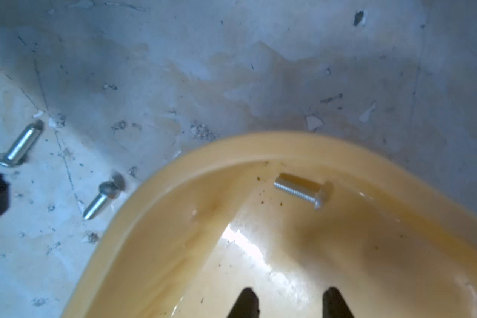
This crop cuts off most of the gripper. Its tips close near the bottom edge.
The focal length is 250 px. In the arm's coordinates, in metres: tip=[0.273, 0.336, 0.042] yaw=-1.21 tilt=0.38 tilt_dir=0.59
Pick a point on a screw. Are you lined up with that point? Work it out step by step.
Screw: pixel (11, 158)
Going straight down, the gripper lands at: (282, 265)
Gap right in the image ≈ -0.140 m
Gap up in the image ≈ 0.046 m
Image right, in the arm's axes = (cos(yaw), sin(yaw)) = (cos(-1.21), sin(-1.21)) = (0.353, -0.936)
Image up, in the arm's axes = (-sin(yaw), cos(yaw)) = (0.936, 0.353)
Move = gap right * image right + gap up * image up = -0.140 * (0.353, -0.936) + 0.046 * (0.936, 0.353) = (-0.006, 0.147) m
New position = tip + move = (0.273, 0.336) + (-0.006, 0.147) = (0.267, 0.483) m
Distance to move = sqrt((-0.006)^2 + 0.147^2) = 0.147 m
Lined up (within 0.02 m)? 0.147 >= 0.02, so no
